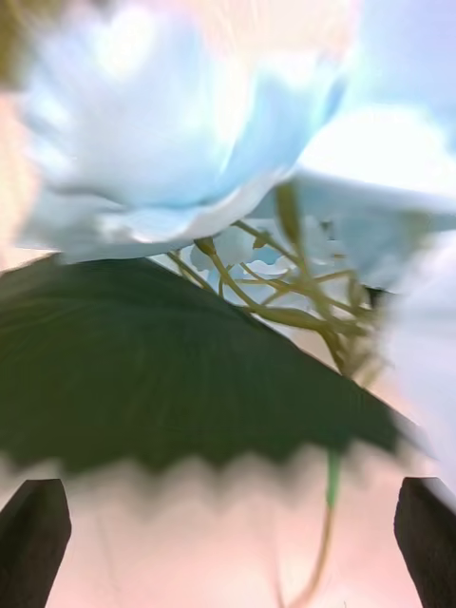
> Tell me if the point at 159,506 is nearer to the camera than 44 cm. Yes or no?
Yes
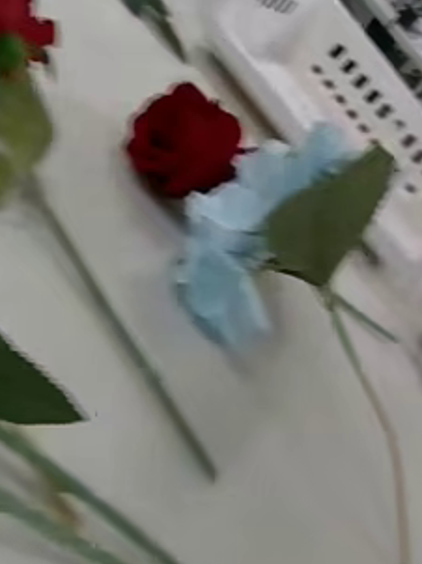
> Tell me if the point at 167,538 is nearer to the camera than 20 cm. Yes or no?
No
